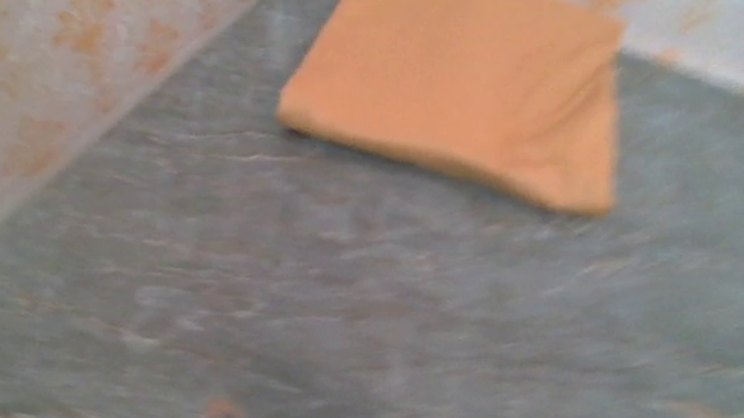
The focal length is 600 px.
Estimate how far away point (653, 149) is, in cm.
41.5
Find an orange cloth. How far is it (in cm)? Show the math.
Pixel: (444, 65)
Opposite edges: (323, 30), (616, 121)
Apparent size = √((616 − 323)² + (121 − 30)²) = 307 px
Real size ≈ 20.6 cm
Distance from the camera = focal length × real size / apparent size = 600 × 20.6 / 307 = 40.3 cm
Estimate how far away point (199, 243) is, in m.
0.345
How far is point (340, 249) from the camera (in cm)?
34.7
